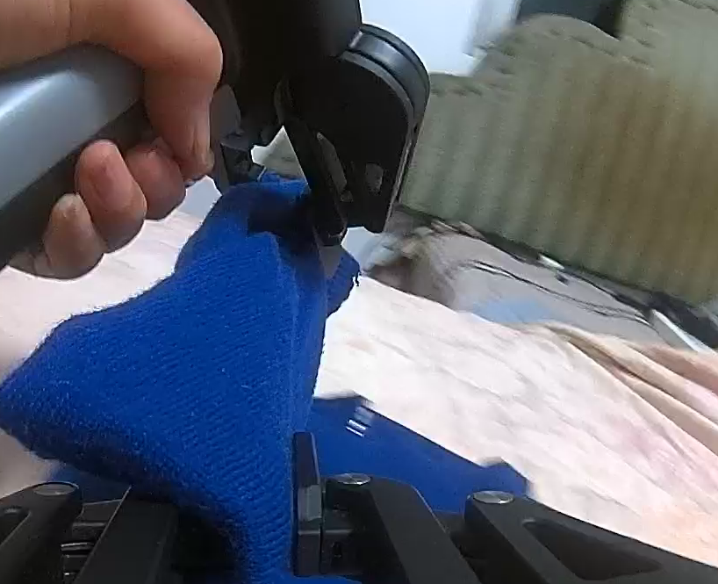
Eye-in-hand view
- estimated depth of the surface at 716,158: 150 cm
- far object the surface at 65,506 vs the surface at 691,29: the surface at 691,29
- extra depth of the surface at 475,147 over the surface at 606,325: 36 cm
